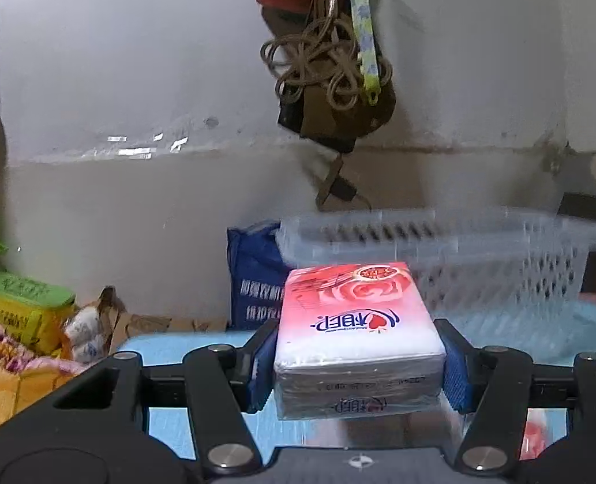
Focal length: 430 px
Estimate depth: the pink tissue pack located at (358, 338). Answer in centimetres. 12.6
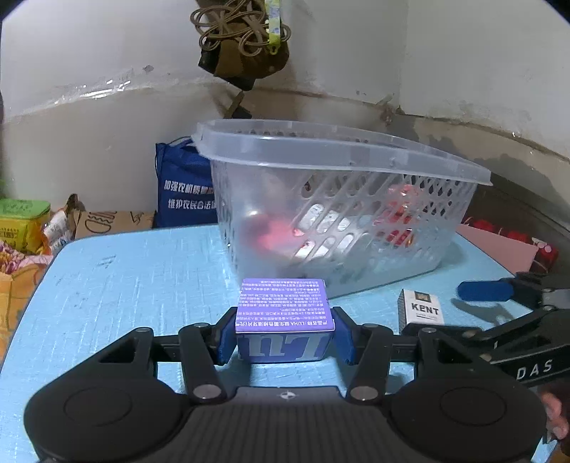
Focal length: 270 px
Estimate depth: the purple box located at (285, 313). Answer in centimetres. 13.9
